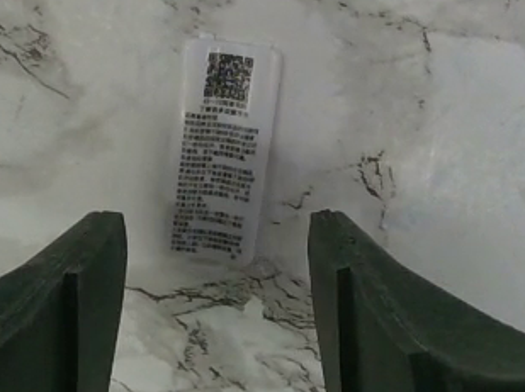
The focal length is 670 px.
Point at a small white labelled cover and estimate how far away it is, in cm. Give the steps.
Position in the image: (226, 146)
Edges: (179, 144), (268, 156)
Size in the image = sqrt((268 - 179)^2 + (156 - 144)^2) = 90 px
Actual size ≈ 2.2 cm
Distance = focal length * actual size / size in the image = 670 * 2.2 / 90 = 16.4 cm
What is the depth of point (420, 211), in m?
0.171
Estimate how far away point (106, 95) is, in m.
0.163
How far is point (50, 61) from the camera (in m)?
0.161
